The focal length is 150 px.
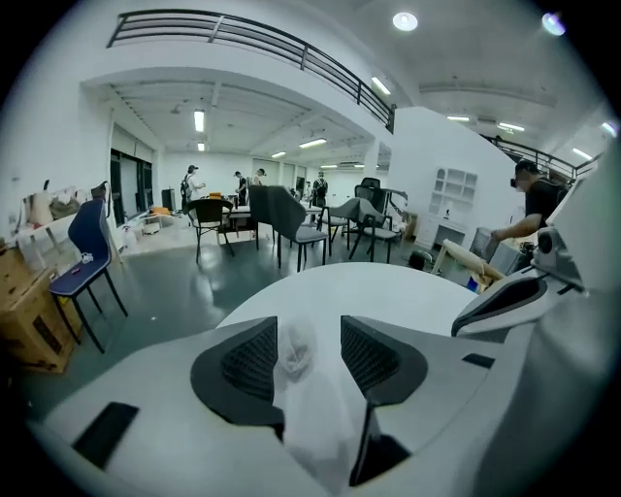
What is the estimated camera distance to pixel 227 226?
2.202 metres

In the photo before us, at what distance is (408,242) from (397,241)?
1.313ft

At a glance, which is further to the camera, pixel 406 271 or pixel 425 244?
pixel 425 244

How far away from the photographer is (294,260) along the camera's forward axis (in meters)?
1.765

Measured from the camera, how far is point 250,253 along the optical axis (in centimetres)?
180.3

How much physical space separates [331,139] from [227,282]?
15.929ft

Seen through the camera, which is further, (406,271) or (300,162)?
(300,162)

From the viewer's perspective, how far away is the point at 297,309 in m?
0.181

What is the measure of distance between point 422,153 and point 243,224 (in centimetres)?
449.9

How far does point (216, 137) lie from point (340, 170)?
14.788ft

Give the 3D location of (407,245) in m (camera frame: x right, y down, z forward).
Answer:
(2.131, 0.022, 2.869)

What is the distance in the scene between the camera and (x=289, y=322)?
0.159 metres

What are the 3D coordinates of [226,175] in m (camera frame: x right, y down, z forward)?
(-3.421, -2.836, 5.217)

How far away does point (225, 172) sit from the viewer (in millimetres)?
5152

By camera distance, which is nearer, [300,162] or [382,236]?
[382,236]

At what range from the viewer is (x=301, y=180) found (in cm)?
481.8

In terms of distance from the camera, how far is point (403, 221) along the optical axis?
2814 mm

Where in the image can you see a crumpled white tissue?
(296,353)
